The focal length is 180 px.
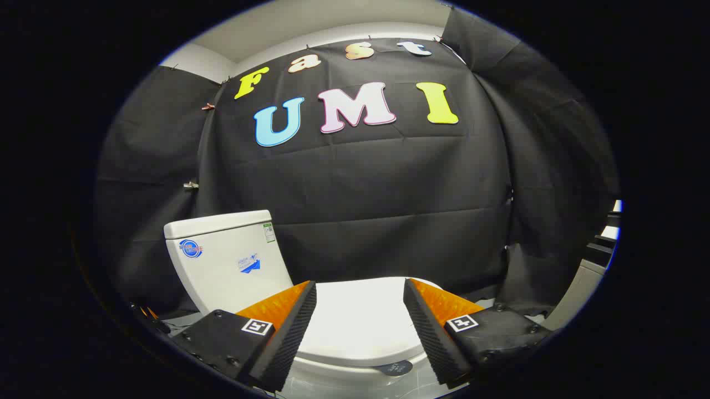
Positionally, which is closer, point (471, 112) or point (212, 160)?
point (471, 112)

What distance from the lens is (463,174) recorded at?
72.5cm

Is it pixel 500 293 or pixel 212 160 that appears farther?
pixel 212 160

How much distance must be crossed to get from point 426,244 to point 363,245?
285 millimetres

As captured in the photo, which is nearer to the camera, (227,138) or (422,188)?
(422,188)

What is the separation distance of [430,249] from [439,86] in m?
0.978

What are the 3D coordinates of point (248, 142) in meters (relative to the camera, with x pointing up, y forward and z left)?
(0.444, 0.874, 0.663)

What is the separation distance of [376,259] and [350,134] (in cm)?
67.3

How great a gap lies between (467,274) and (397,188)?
615 millimetres

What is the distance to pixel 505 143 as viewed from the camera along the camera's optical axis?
66.8 centimetres

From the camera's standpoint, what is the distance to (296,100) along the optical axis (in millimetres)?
823

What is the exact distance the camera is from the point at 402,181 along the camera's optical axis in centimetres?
77.0

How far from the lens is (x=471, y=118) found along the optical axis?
0.693 meters

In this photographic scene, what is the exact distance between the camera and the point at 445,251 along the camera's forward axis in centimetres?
75.5

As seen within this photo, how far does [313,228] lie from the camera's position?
836mm

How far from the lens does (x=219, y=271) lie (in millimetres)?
298

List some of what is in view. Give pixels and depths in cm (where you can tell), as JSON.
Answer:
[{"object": "white tank", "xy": [227, 260], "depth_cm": 33.4}, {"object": "small dark round tag", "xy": [392, 367]}]

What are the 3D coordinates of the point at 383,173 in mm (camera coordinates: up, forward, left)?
(167, 779, -104)
